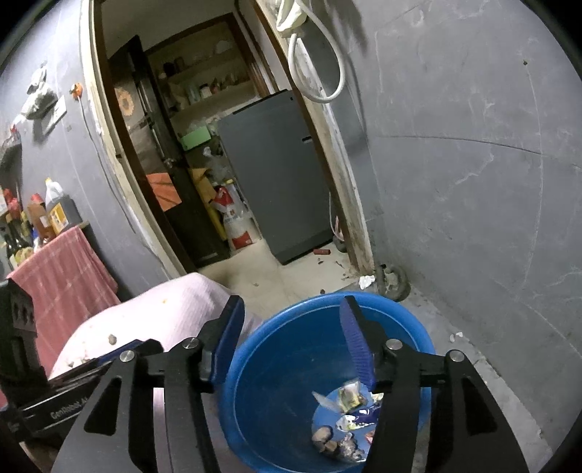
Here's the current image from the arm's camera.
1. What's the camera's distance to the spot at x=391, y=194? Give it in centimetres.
roughly 69.6 centimetres
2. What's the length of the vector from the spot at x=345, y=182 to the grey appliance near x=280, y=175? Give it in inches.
roughly 15.9 inches
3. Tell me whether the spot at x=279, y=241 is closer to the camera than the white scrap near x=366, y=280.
no
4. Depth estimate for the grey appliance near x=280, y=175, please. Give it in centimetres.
roughly 106.3 centimetres
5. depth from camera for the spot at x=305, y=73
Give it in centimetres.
roughly 58.1 centimetres
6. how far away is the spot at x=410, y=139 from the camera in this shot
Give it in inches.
roughly 18.6 inches
